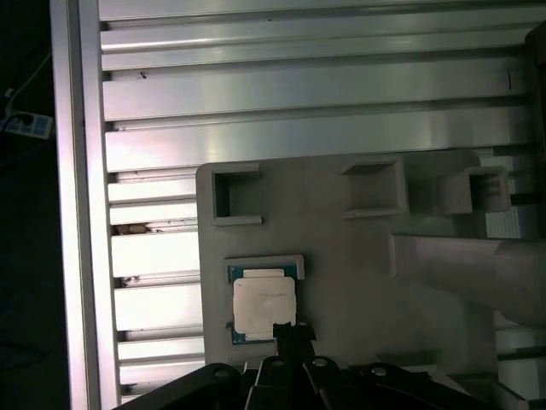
Q: How far does pixel (x=226, y=253) lie from the point of view of this shot? Measure in centimetres. Just the number.
A: 24.9
Q: Is the distance from the camera to pixel (x=490, y=51) smaller than the distance from the camera to pixel (x=252, y=172)?
A: No
Q: What's the depth of pixel (x=543, y=84) in this frame? Measure in centimetres. Just the number.
A: 24.9
Q: how far apart pixel (x=252, y=172) and pixel (x=543, y=84)
Measure in centimetres. Just the number.
A: 22.7
Q: How far away does pixel (x=191, y=164) sit from the point where this was shot? Measure in centimetres. Just the number.
A: 25.6
Q: Let me check the distance from pixel (x=490, y=51) to pixel (x=226, y=253). Measure in centimetres. Just the number.
A: 26.3
Q: Let me check the distance from pixel (x=313, y=98) to pixel (x=183, y=51). Measure in centimetres. Just the number.
A: 10.8
